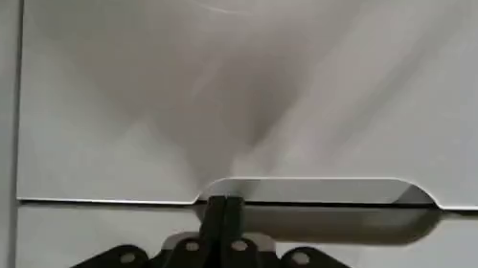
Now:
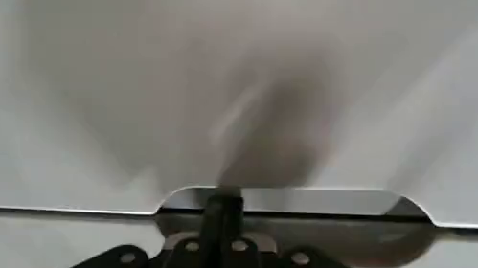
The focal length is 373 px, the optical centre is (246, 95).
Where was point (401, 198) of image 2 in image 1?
[410, 186]
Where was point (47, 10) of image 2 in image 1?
[98, 24]
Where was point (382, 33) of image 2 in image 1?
[392, 44]
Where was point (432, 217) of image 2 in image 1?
[437, 201]
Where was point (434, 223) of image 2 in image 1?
[439, 206]
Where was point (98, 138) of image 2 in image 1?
[141, 135]
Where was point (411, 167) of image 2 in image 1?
[419, 157]
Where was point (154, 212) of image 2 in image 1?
[193, 202]
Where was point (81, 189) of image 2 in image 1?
[125, 182]
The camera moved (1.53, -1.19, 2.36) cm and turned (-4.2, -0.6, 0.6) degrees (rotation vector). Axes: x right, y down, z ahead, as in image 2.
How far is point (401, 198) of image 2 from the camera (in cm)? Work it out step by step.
Match in image 1: (410, 186)
Lens distortion: small
Corrected for the turn = (410, 186) rotated by (4.2, 0.6, -0.6) degrees = (413, 156)
Parallax in y = 156 - 198 = -42 px
Pixels from centre = 156 - 95 = 61 px
Depth = (focal length · move down - pixels from centre · move ahead) / parallax = (373 · (-1.19) - 61 · 2.36) / (-42) = (-443.87 - 143.96) / (-42) = -587.83 / (-42) = 14.0 cm
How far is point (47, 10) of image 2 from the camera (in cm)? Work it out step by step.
Match in image 1: (98, 24)
Lens distortion: small
Corrected for the turn = (98, 24) rotated by (4.2, 0.6, -0.6) degrees = (99, -3)
Parallax in x = 99 - 47 = 52 px
Pixels from centre = 99 - 246 = -147 px
Depth = (focal length · move right - pixels from centre · move ahead) / parallax = (373 · 1.53 - (-147) · 2.36) / 52 = (570.69 - (-346.92)) / 52 = 917.61 / 52 = 17.6 cm
